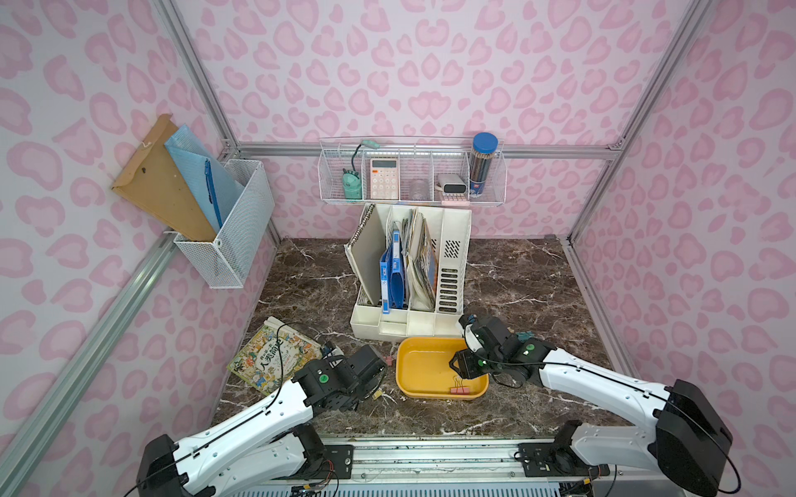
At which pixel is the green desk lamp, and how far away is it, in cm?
(352, 183), 92.4 cm
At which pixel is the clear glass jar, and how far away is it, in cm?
(418, 189), 97.2 cm
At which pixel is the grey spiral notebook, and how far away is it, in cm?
(364, 246), 83.1 cm
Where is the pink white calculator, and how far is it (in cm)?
(384, 177), 96.8 cm
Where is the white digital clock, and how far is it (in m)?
(450, 185), 0.901 m
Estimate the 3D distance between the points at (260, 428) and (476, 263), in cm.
88.0
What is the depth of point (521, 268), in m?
1.14
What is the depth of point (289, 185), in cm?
108.8
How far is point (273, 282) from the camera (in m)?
1.11
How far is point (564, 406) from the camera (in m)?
0.83
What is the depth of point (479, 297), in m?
1.05
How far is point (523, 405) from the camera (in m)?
0.83
